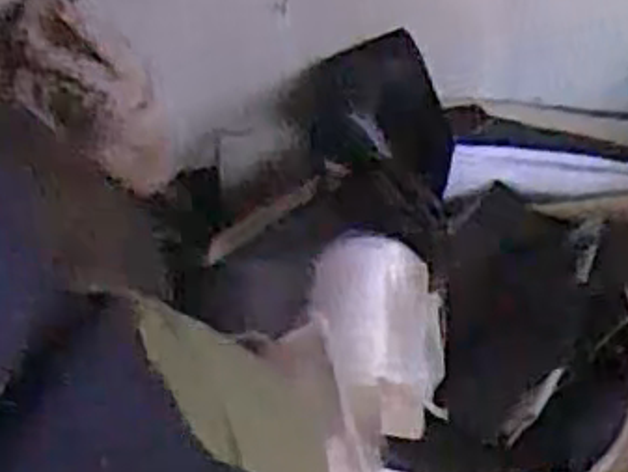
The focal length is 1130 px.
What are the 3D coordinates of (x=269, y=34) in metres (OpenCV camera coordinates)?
(-0.027, -0.127, 0.728)

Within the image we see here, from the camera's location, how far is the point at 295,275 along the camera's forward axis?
2.287 feet

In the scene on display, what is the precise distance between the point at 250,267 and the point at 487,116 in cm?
19.4

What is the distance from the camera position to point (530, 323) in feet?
2.336

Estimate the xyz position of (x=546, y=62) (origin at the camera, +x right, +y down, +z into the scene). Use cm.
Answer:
(15.6, -11.5, 75.4)

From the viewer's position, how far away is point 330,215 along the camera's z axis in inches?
28.99

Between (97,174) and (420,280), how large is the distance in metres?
0.208

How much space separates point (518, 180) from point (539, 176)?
1.4cm

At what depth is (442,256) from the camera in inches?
28.29

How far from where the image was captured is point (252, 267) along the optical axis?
716 millimetres

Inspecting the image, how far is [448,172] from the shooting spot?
2.573 ft

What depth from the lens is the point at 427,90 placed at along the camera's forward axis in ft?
2.502

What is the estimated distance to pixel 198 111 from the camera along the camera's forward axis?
77.0 centimetres

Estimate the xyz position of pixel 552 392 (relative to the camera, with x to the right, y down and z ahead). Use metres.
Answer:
(0.140, 0.092, 0.652)

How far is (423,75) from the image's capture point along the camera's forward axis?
0.756 meters

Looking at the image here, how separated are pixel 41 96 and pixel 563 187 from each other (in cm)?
34.9

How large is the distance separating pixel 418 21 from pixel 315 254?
16.2cm
